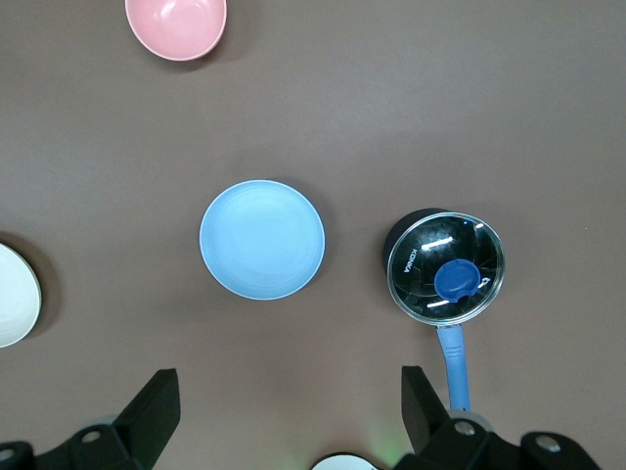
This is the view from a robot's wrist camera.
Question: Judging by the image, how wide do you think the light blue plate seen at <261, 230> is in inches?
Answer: The span of the light blue plate seen at <261, 230> from edge to edge is 7.8 inches.

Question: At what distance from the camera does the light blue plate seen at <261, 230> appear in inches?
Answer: The distance between the camera and the light blue plate seen at <261, 230> comes out to 24.5 inches.

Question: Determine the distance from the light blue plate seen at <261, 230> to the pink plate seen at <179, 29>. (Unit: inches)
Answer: The straight-line distance between the light blue plate seen at <261, 230> and the pink plate seen at <179, 29> is 12.7 inches.

